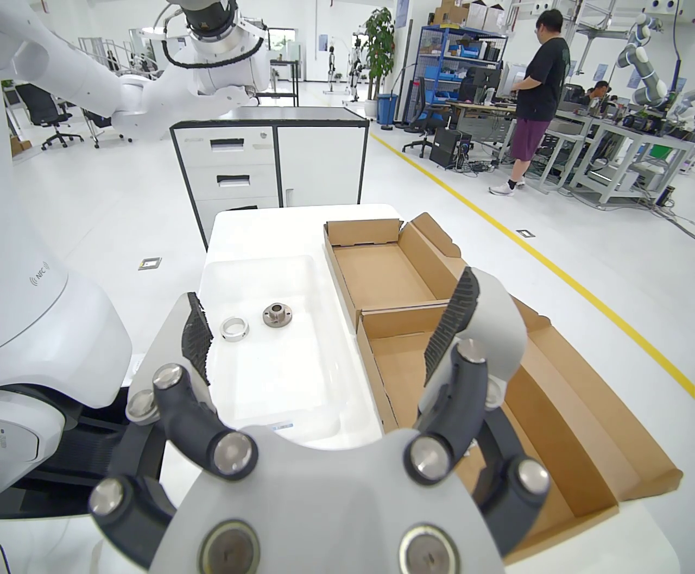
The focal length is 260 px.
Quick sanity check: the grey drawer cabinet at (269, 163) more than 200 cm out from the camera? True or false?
False
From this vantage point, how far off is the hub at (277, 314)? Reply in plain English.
48.8 cm from the camera.
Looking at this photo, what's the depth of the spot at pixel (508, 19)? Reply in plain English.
405.0 cm, roughly.
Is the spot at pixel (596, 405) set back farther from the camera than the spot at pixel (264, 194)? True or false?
False
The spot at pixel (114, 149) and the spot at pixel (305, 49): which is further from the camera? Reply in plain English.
The spot at pixel (305, 49) is deeper.
